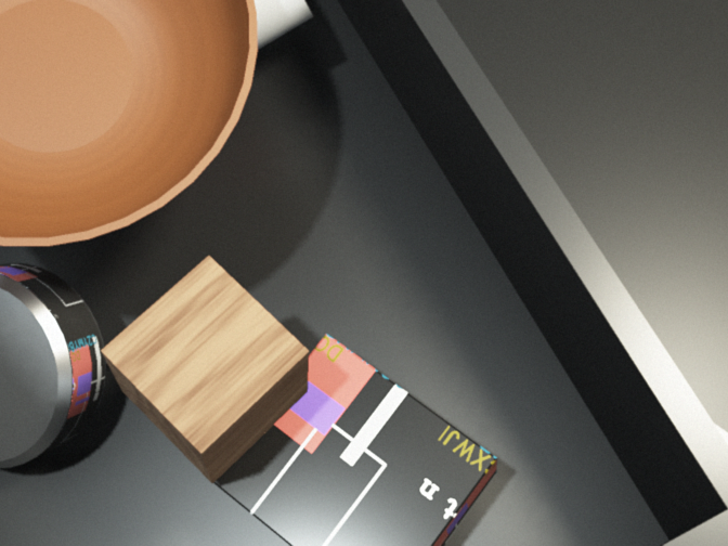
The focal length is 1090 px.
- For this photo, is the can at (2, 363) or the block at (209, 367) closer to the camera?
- the block
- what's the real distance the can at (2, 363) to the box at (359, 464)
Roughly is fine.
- 15 cm
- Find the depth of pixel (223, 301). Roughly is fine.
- 39 cm
